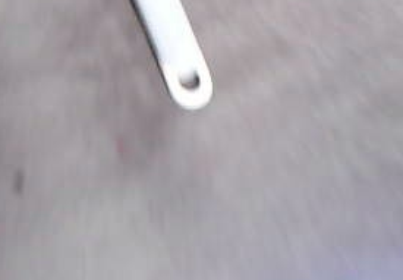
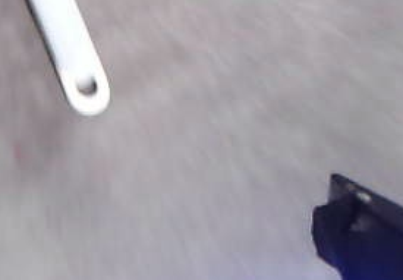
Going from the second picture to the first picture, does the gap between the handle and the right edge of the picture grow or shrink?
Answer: shrink
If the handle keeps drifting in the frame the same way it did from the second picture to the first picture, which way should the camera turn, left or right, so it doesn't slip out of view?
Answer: right
